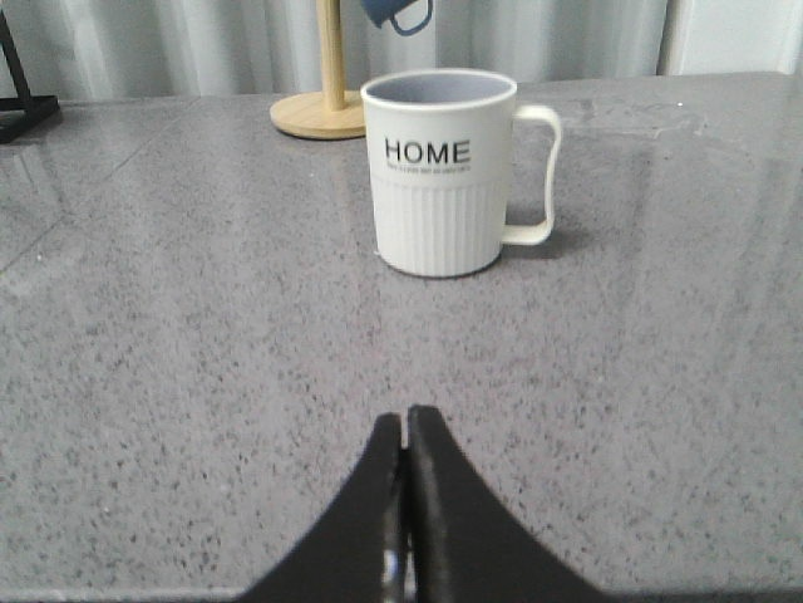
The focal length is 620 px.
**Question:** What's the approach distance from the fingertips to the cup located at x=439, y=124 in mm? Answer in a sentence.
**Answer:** Moving straight along its axis, the tool tip reaches the level of the cup located at x=439, y=124 after 214 mm.

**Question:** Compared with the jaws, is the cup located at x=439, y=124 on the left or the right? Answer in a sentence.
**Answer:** In this image, the cup located at x=439, y=124 sits on the gripper's right.

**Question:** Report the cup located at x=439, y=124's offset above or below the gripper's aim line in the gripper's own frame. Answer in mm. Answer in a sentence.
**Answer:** In the gripper's own frame, the vertical correction needed to align with the cup located at x=439, y=124 is 39 mm up.

